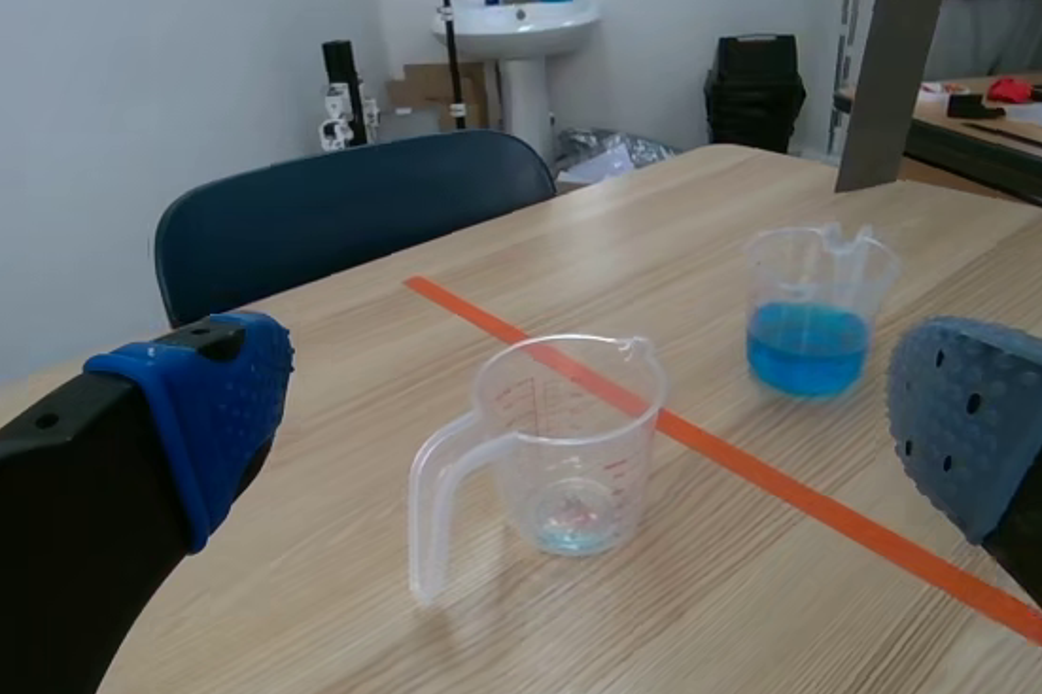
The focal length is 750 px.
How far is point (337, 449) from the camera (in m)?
0.469
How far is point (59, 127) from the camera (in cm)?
162.2
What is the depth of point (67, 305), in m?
1.736
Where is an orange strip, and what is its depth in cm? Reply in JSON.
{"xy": [989, 600], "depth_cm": 34.0}
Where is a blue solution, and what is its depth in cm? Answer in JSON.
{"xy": [808, 348], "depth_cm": 46.6}
